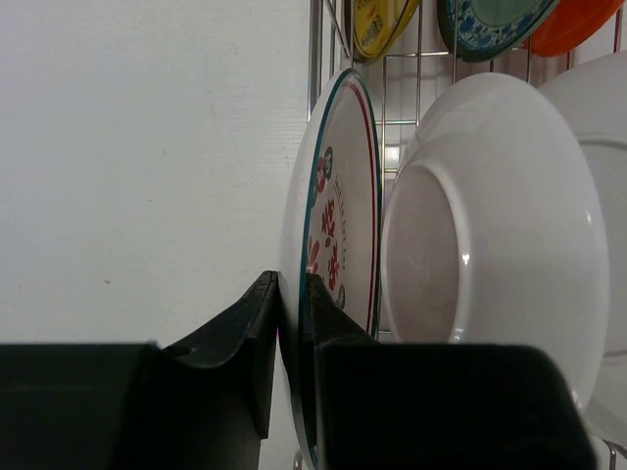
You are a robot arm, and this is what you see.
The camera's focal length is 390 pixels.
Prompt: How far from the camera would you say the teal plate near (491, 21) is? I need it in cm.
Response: 25.6

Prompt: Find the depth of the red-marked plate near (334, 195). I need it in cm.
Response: 19.2

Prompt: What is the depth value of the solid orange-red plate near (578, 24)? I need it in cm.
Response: 20.9

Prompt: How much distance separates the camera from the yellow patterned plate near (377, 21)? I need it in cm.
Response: 27.8

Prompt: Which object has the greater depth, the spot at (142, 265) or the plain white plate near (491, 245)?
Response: spot at (142, 265)

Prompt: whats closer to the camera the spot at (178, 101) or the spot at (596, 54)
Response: spot at (596, 54)

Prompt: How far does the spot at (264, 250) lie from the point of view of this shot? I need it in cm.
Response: 36.9

